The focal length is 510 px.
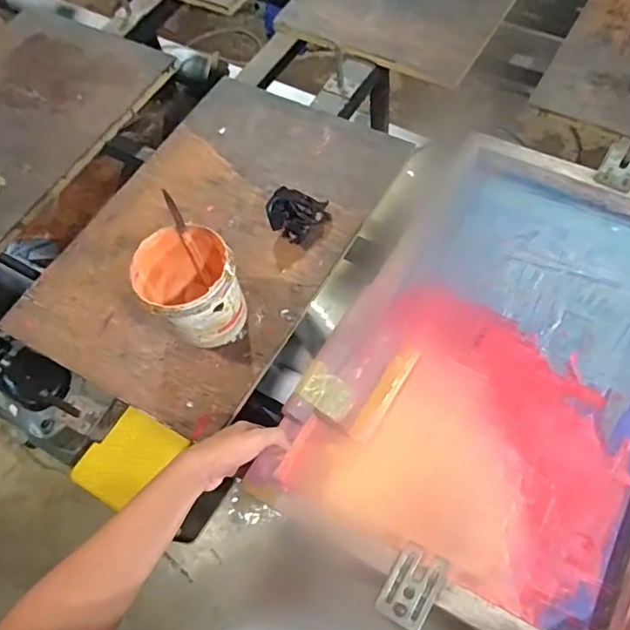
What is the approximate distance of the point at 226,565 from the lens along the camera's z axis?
4.752 ft

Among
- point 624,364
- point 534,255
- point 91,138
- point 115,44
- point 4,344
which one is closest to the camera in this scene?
point 624,364

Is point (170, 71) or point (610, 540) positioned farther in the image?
point (170, 71)

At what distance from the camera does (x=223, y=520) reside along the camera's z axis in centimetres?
149.8

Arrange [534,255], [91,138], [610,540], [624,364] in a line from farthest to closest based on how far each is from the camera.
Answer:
[91,138] → [534,255] → [624,364] → [610,540]

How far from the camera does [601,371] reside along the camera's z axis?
64.3cm

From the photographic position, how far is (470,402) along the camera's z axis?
64.1 cm

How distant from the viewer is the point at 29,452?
5.482 feet

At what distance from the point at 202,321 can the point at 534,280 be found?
47.2 centimetres

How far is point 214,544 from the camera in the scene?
1.47 meters

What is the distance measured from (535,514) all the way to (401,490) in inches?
6.35

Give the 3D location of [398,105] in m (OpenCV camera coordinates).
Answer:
(0.397, -0.940, 2.450)

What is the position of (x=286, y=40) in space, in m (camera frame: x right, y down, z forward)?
(-0.053, -0.563, 1.156)

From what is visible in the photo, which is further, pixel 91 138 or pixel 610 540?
pixel 91 138

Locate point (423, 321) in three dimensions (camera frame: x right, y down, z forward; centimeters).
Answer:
(15.1, 1.1, 68.8)

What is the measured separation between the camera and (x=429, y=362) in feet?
2.19

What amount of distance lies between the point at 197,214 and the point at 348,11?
57.3 cm

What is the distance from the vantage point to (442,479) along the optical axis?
1.944 ft

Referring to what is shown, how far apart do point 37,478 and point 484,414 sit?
1548 millimetres

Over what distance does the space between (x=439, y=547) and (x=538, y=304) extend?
0.36 metres

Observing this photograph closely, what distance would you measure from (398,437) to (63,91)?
94.8 cm

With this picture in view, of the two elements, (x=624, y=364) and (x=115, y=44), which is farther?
(x=115, y=44)

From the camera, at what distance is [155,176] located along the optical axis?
906 millimetres
